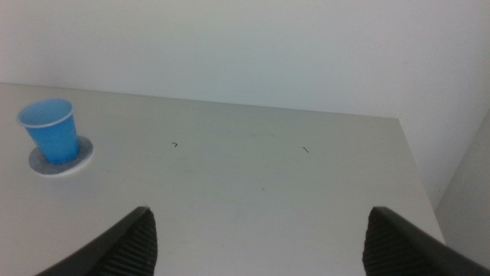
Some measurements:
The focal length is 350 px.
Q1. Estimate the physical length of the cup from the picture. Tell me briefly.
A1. Probably 90 mm.

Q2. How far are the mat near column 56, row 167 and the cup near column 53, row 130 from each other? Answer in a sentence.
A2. My estimate is 61 mm.

